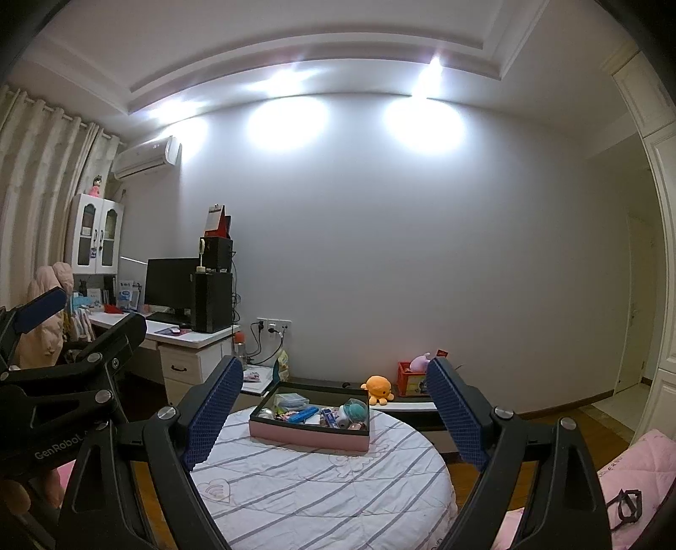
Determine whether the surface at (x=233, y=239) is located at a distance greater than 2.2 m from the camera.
no
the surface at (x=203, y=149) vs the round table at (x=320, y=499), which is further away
the surface at (x=203, y=149)
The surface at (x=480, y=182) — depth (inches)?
60.3 in
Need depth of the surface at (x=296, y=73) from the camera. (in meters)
1.384 m
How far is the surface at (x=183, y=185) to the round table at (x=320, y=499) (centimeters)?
221.7 cm
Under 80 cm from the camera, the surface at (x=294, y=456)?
yes
